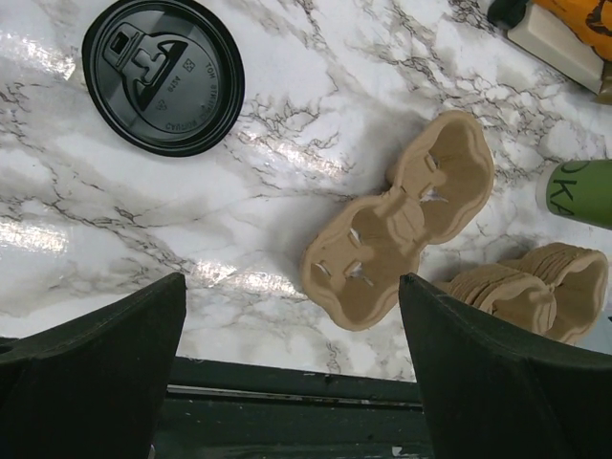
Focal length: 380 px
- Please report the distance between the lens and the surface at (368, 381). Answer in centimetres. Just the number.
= 40.7
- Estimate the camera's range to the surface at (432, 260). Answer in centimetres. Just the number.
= 40.4
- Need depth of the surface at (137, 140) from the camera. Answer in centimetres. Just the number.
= 22.6
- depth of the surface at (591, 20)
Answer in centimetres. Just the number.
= 35.2
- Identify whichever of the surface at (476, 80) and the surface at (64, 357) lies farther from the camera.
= surface at (476, 80)
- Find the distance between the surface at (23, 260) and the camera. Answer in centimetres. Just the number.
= 24.3
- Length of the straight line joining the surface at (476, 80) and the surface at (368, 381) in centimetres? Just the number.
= 33.4
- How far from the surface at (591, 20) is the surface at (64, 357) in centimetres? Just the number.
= 47.9
